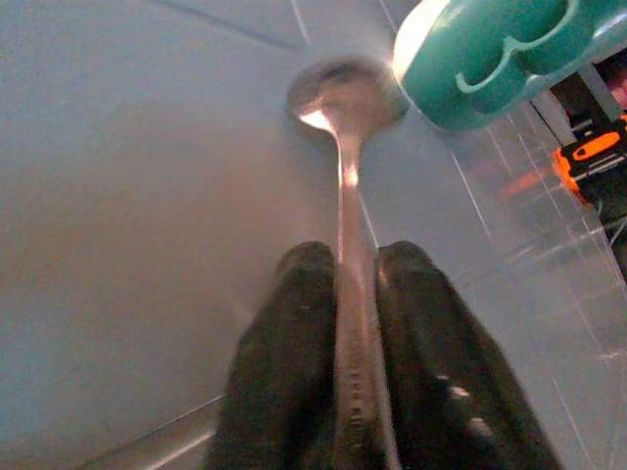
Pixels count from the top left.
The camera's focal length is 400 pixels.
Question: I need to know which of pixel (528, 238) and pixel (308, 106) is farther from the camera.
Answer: pixel (528, 238)

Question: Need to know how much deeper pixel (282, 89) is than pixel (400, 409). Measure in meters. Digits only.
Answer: 0.059

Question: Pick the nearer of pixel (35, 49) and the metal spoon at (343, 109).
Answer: pixel (35, 49)

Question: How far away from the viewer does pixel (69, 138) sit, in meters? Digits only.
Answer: 0.076

